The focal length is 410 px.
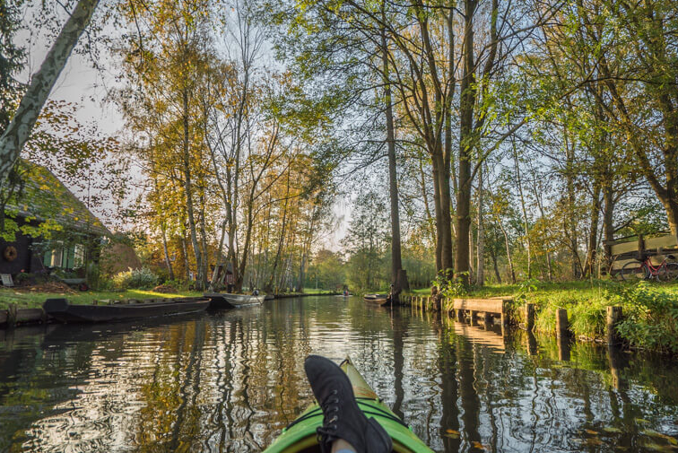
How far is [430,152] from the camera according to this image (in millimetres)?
14320

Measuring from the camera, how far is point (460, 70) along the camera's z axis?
15.9 metres

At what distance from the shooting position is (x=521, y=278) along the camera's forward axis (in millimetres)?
31207

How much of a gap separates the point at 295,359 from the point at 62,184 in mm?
11742

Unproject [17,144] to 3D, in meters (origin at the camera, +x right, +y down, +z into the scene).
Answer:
(-6.80, -1.72, 8.65)

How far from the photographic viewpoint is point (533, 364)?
570cm

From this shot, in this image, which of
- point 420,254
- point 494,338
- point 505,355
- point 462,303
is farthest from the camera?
point 420,254

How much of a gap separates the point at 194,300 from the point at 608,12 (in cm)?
1452

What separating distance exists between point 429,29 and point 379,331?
12101 millimetres

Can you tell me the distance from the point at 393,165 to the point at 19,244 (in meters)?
15.6

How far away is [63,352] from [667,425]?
7.95m

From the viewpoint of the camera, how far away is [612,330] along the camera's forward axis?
650cm

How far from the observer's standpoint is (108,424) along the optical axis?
3.39 metres

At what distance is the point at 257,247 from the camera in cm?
3513

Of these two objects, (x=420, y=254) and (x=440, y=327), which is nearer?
(x=440, y=327)

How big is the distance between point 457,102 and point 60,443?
1247 cm

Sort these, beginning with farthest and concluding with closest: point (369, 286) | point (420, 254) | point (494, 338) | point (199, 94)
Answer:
point (369, 286) > point (420, 254) > point (199, 94) > point (494, 338)

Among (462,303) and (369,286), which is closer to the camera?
(462,303)

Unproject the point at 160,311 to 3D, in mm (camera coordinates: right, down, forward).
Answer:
(-5545, 2647, 12640)

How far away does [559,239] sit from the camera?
751 inches

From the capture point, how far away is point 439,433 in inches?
128

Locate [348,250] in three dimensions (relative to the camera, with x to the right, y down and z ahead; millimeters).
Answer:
(1205, 3067, 51292)

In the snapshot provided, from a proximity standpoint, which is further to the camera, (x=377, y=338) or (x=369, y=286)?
(x=369, y=286)
